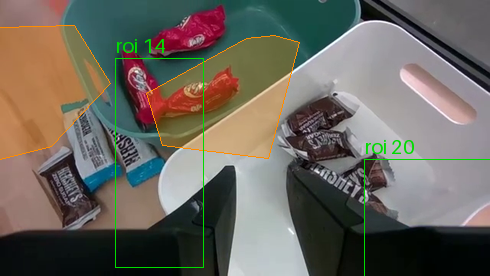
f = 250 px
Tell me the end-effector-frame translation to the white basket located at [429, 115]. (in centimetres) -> right 12.9, up 0.5 and forward 8.5
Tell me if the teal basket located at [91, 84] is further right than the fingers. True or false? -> false
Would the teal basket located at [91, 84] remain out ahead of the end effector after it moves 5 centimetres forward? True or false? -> true
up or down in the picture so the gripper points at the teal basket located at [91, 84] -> up
